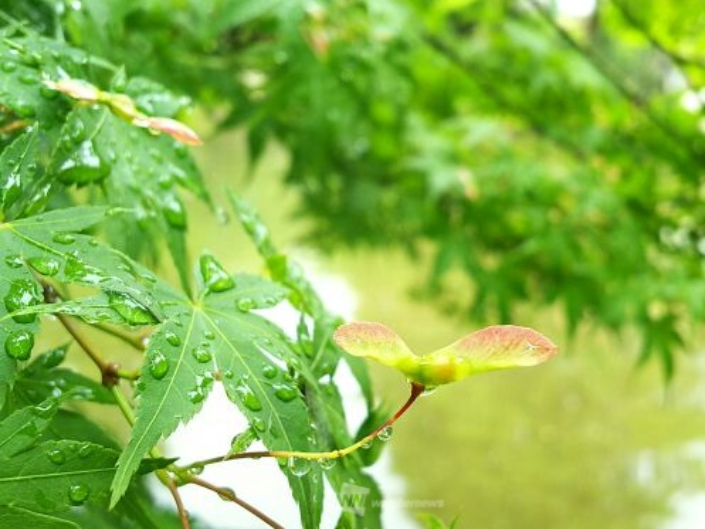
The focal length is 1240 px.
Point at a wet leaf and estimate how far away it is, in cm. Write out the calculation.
Pixel: (237, 368)
Opposite edges: (166, 285), (308, 526)
Size in the image = sqrt((308 - 166)^2 + (526 - 285)^2) = 280 px
True size ≈ 4.1 cm
Depth = focal length * true size / size in the image = 1240 * 4.1 / 280 = 18.2 cm
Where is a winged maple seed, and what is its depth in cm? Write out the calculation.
Pixel: (450, 356)
Opposite edges: (336, 342), (555, 353)
Size in the image = sqrt((555 - 336)^2 + (353 - 342)^2) = 219 px
True size ≈ 3.0 cm
Depth = focal length * true size / size in the image = 1240 * 3.0 / 219 = 17.0 cm
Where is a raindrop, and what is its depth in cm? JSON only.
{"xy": [81, 163], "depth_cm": 21.0}
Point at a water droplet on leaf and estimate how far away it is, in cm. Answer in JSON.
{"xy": [131, 309], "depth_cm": 17.6}
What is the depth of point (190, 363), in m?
0.178
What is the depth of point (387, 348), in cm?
17.2
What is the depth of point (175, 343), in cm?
17.9
